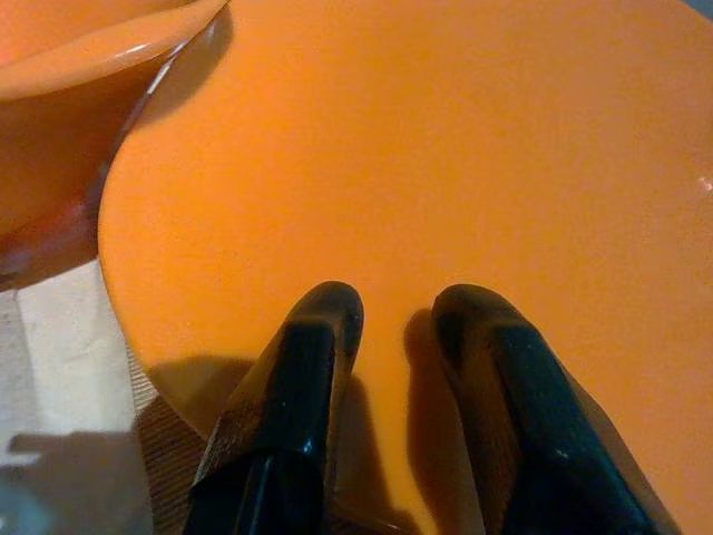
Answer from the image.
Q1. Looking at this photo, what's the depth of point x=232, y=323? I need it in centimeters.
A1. I'd say 10.8 centimeters.

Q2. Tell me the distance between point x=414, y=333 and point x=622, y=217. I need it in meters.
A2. Estimated: 0.084 meters.

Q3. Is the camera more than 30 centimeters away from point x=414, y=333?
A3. No

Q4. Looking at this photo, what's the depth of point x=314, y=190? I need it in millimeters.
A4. It's roughly 133 millimeters from the lens.

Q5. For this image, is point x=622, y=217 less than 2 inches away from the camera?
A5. No

